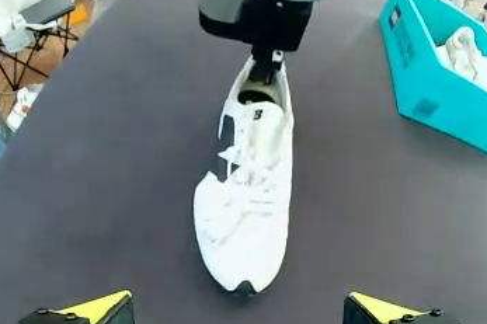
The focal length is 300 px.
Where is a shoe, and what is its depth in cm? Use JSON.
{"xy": [240, 204], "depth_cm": 29.6}
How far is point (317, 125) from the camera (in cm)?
44.3
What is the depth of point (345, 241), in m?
0.369
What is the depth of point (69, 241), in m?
0.328
